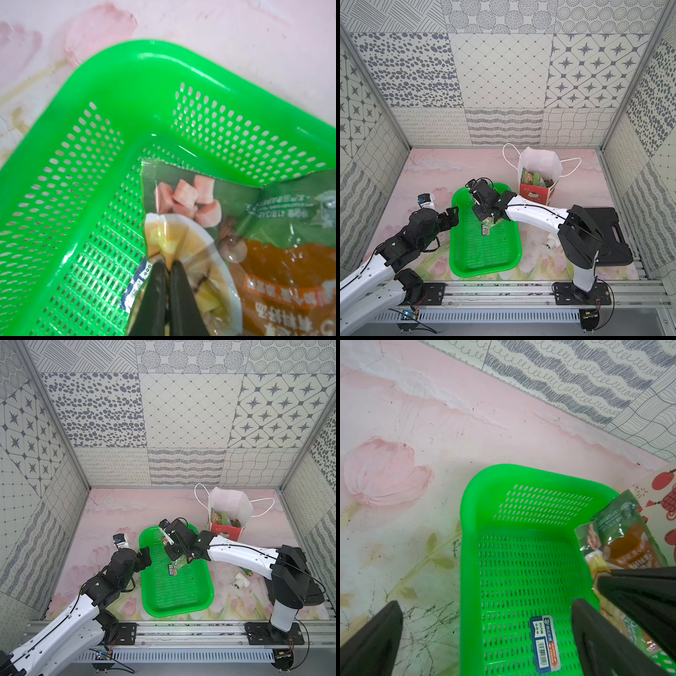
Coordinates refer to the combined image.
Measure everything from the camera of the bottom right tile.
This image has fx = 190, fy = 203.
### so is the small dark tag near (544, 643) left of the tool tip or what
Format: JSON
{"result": false}

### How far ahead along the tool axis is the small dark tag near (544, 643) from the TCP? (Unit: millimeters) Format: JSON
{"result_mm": 72}

